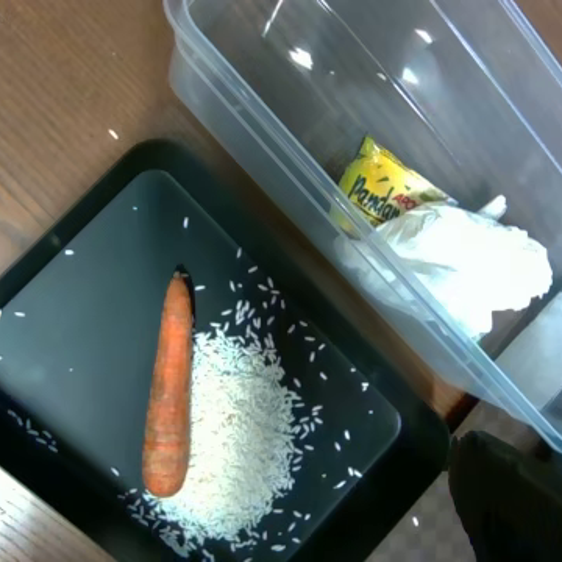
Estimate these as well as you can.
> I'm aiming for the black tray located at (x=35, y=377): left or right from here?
Left, judging by the image.
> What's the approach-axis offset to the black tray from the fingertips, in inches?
That'd be 6.7 inches.
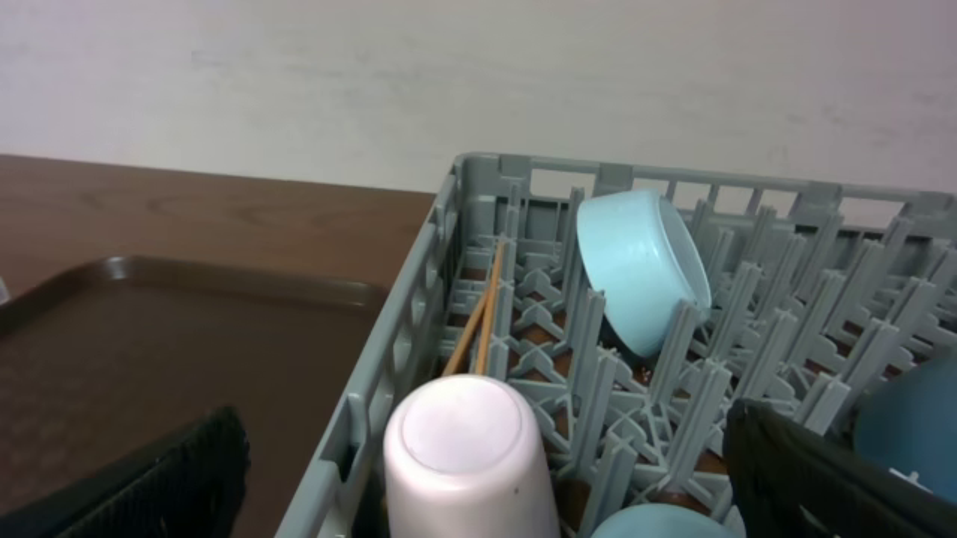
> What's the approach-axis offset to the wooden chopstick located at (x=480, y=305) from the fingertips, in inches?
That'd be 9.9 inches.
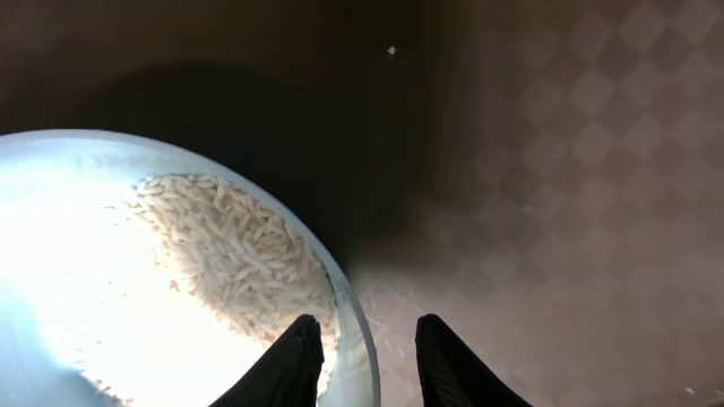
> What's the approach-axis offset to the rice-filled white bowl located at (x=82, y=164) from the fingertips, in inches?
That'd be 0.8 inches.
